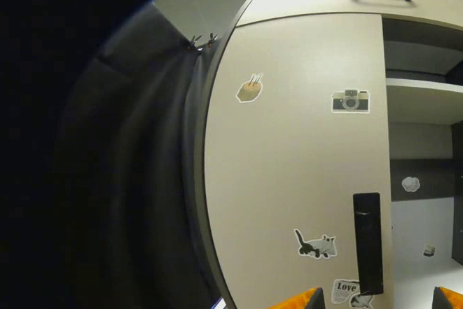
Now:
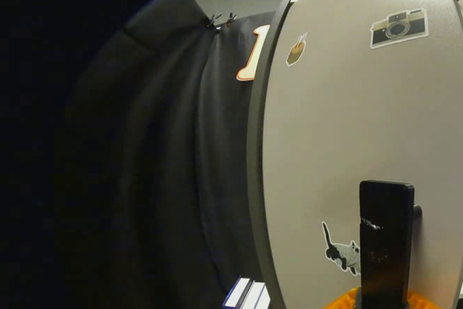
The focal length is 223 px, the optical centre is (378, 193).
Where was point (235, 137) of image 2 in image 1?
hidden
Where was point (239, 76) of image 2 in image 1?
hidden
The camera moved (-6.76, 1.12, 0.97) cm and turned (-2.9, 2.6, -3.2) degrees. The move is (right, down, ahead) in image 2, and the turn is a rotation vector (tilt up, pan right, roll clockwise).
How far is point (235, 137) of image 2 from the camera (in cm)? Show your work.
Same point in image 1: hidden, so can't triangulate
Depth: about 55.8 cm
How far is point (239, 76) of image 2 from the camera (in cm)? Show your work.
Same point in image 1: hidden, so can't triangulate
Depth: about 51.8 cm
